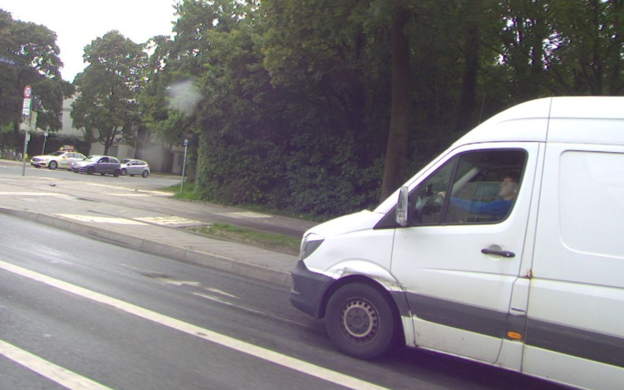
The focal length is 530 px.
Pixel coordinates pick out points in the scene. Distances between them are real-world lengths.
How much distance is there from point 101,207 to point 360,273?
11511 millimetres

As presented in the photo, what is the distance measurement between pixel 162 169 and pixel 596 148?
201ft

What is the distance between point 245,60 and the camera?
17.4 meters

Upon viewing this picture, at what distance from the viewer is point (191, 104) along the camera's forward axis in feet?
63.6

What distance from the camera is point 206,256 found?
8829 millimetres

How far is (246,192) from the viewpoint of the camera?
19.0 m

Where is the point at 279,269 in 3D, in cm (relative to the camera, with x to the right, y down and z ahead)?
(-52, 112, 827)

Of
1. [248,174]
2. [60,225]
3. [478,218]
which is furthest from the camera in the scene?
[248,174]

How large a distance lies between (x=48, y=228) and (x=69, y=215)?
1178mm

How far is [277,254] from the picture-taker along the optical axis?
10.6m

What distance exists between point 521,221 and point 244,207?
48.3ft

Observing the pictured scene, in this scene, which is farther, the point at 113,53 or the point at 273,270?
the point at 113,53

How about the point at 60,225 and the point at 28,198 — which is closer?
the point at 60,225

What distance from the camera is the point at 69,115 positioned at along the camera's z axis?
181 ft

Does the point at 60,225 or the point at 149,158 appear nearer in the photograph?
the point at 60,225

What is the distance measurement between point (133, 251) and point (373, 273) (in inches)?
208

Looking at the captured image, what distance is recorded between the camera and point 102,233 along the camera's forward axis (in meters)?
9.93

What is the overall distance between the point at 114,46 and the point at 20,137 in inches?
564

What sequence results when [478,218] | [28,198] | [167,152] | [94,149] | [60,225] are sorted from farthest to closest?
[167,152]
[94,149]
[28,198]
[60,225]
[478,218]

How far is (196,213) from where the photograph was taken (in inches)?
629

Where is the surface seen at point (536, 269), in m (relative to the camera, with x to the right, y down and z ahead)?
(1.80, 0.57, 4.50)

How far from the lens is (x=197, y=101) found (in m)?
18.9

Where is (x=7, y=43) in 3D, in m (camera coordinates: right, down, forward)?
(-26.03, -12.46, 42.69)
